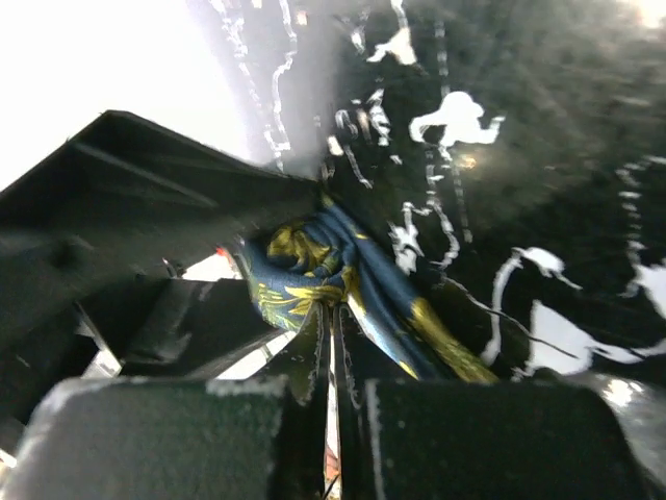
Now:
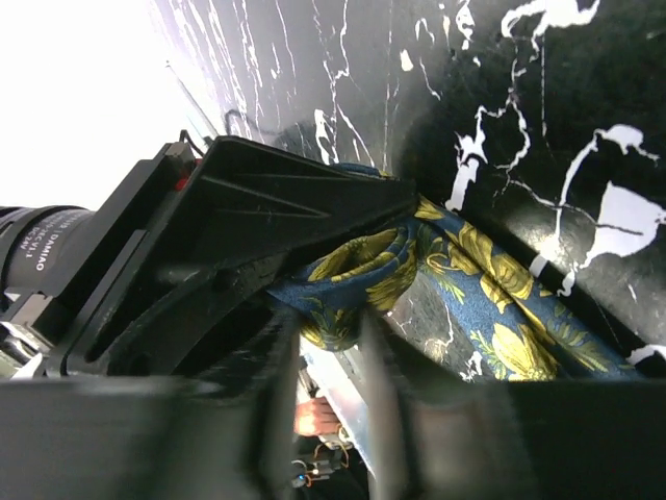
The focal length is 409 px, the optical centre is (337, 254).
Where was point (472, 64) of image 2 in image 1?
[393, 160]
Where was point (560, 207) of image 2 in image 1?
[496, 313]
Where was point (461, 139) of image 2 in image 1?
[395, 228]
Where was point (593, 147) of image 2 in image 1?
[518, 264]
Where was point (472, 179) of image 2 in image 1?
[413, 269]
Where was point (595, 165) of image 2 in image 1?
[522, 281]
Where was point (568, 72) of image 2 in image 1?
[481, 187]
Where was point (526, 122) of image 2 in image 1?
[452, 226]
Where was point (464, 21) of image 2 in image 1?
[379, 119]
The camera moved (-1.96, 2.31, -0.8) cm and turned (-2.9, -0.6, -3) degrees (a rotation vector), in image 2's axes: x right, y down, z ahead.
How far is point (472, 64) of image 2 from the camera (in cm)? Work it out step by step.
Same point in image 1: (393, 160)
Lens distortion: small
Corrected for the turn = (393, 160) rotated by (2.9, 0.6, 3) degrees = (404, 141)
Parallax in y = 141 - 64 = 77 px
Pixels from centre = 141 - 254 = -113 px
Depth = (focal length * move down - pixels from centre * move ahead) / parallax = (409 * 2.31 - (-113) * (-0.8)) / 77 = (944.79 - 90.4) / 77 = 854.39 / 77 = 11.1 cm
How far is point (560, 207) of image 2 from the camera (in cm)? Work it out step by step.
Same point in image 1: (496, 313)
Lens distortion: small
Corrected for the turn = (496, 313) rotated by (2.9, 0.6, 3) degrees = (497, 301)
Parallax in y = 301 - 207 = 94 px
Pixels from centre = 301 - 254 = 47 px
Depth = (focal length * move down - pixels from centre * move ahead) / parallax = (409 * 2.31 - 47 * (-0.8)) / 94 = (944.79 - (-37.6)) / 94 = 982.39 / 94 = 10.5 cm
